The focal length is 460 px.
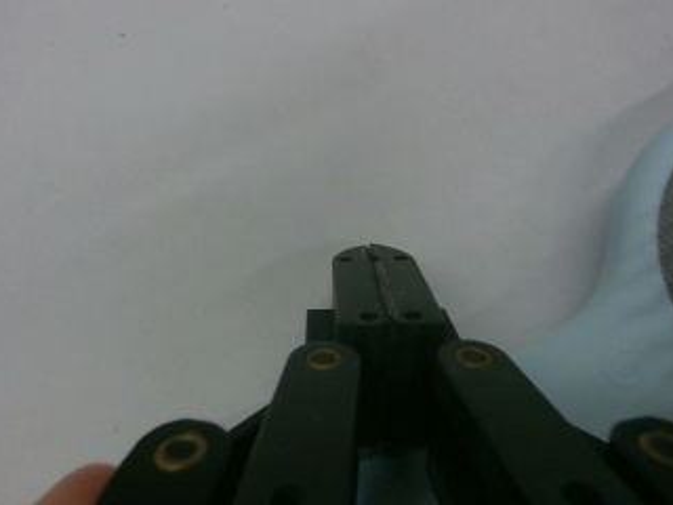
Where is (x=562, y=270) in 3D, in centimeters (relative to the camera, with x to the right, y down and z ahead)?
(6.1, 0.5, 12.2)

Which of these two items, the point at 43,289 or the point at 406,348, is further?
the point at 43,289

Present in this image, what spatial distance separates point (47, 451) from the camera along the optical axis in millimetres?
126

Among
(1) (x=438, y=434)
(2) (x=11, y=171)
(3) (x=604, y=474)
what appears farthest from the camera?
(2) (x=11, y=171)

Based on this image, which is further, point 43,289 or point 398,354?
point 43,289

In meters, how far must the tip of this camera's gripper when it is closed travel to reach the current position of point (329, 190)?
0.035

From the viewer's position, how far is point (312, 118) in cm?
14.0

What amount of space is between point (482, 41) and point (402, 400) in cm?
11.3

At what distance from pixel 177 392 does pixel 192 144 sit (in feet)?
0.248

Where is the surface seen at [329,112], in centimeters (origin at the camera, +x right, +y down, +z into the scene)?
(-0.2, -4.3, 14.0)

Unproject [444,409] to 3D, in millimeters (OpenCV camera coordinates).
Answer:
(16, 23, 68)

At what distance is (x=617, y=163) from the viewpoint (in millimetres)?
126

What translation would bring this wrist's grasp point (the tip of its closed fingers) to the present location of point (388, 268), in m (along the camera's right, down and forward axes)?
(0.001, -0.003, -0.018)

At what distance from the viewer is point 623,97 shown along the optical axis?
130mm

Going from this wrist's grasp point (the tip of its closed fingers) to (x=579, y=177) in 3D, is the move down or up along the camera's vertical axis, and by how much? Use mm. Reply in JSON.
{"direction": "up", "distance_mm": 27}

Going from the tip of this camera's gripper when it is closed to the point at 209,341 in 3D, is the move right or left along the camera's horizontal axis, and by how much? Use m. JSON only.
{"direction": "left", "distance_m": 0.045}

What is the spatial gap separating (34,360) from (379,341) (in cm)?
11.3

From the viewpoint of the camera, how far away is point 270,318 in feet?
0.423

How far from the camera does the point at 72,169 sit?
14.8cm

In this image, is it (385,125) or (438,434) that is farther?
(385,125)

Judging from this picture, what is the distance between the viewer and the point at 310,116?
0.140 meters

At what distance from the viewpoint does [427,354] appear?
0.080 meters

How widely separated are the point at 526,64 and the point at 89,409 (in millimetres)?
162

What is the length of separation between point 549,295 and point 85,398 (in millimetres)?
133

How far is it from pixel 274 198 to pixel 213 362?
0.166 ft

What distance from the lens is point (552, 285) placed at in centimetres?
12.2

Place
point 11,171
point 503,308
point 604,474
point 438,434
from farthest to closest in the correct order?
point 11,171
point 503,308
point 438,434
point 604,474
